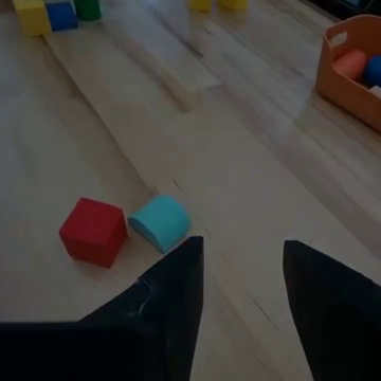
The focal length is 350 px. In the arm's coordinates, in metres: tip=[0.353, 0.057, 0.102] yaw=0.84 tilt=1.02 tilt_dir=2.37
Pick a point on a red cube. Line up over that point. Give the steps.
Red cube: pixel (93, 232)
Where the gripper would land: (221, 349)
Offset right in the picture ≈ -0.080 m
Offset up in the picture ≈ 0.058 m
Picture right, in the arm's axes = (cos(yaw), sin(yaw)) = (cos(0.84), sin(0.84)) = (0.667, 0.745)
Picture up, in the arm's axes = (-sin(yaw), cos(yaw)) = (-0.745, 0.667)
Move = offset right × picture right + offset up × picture up = -0.080 × (0.667, 0.745) + 0.058 × (-0.745, 0.667) = (-0.097, -0.021) m
New position = tip + move = (0.353, 0.057) + (-0.097, -0.021) = (0.256, 0.036) m
Distance to move = √((-0.097)² + (-0.021)²) = 0.099 m
Already lined up (within 0.02 m)? 0.099 ≥ 0.02, so no
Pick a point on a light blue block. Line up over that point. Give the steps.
Light blue block: pixel (160, 221)
Where the gripper would land: (221, 349)
Offset right in the picture ≈ -0.043 m
Offset up in the picture ≈ 0.077 m
Picture right, in the arm's axes = (cos(yaw), sin(yaw)) = (cos(0.84), sin(0.84)) = (0.667, 0.745)
Picture up, in the arm's axes = (-sin(yaw), cos(yaw)) = (-0.745, 0.667)
Move = offset right × picture right + offset up × picture up = -0.043 × (0.667, 0.745) + 0.077 × (-0.745, 0.667) = (-0.086, 0.019) m
New position = tip + move = (0.353, 0.057) + (-0.086, 0.019) = (0.267, 0.076) m
Distance to move = √((-0.086)² + 0.019²) = 0.088 m
Already lined up (within 0.02 m)? 0.088 ≥ 0.02, so no
